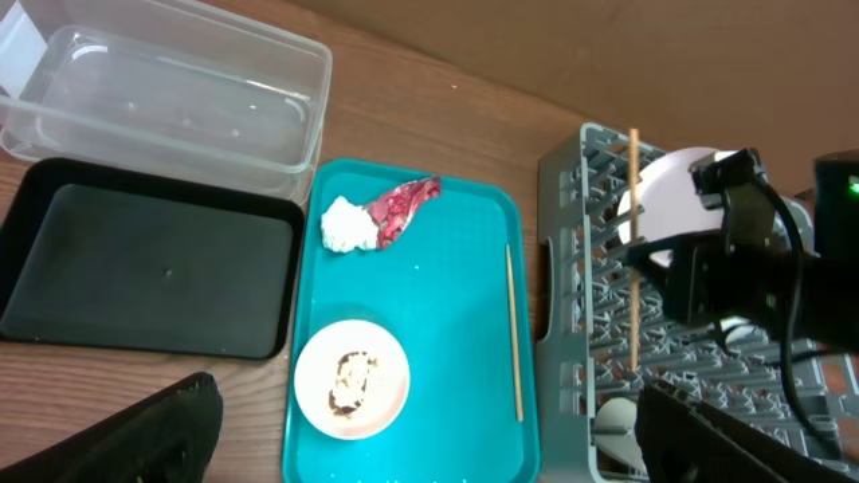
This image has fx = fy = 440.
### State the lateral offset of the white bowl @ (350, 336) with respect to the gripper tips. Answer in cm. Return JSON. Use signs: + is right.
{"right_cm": -9.0}

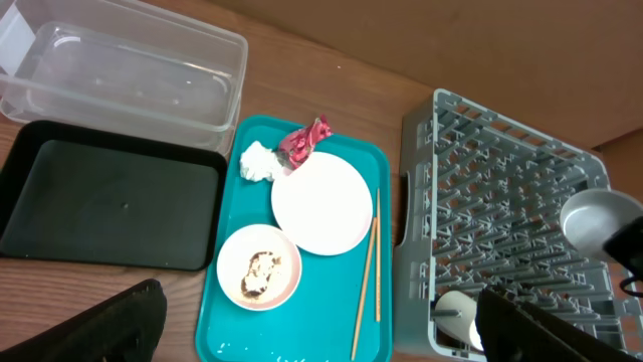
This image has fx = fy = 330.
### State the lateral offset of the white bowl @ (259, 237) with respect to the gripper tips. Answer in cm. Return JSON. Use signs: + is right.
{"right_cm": -9.5}

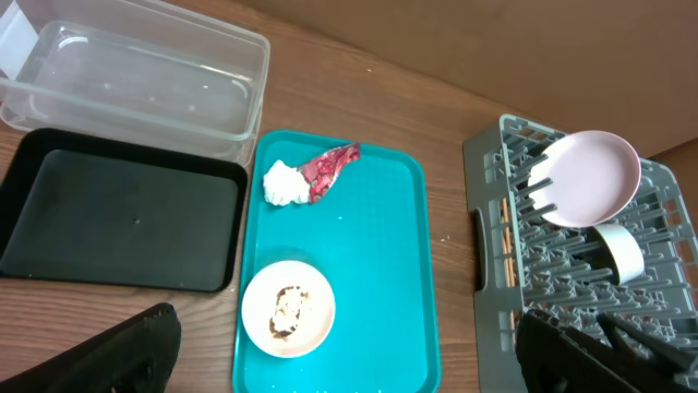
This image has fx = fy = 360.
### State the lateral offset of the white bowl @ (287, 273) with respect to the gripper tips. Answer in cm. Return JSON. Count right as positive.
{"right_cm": -8.5}

